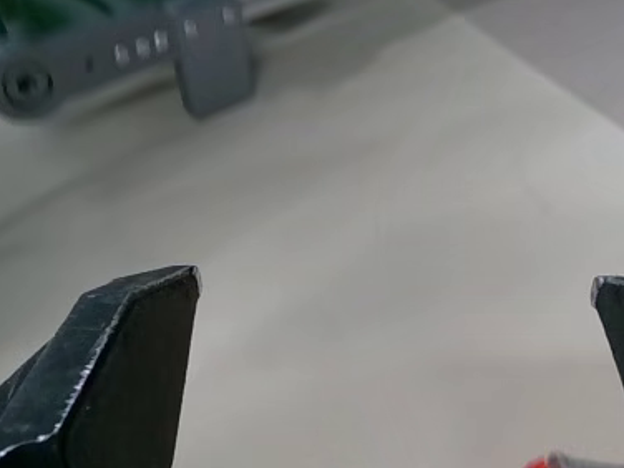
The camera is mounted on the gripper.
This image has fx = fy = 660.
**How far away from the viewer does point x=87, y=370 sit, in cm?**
6.6 centimetres.

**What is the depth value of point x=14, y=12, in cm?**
It's roughly 35.9 centimetres from the lens.

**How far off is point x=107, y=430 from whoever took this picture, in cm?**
Roughly 6.6 centimetres.

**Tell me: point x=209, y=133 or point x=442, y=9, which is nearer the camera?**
That would be point x=209, y=133.

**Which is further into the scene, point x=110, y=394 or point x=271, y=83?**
Looks like point x=271, y=83.

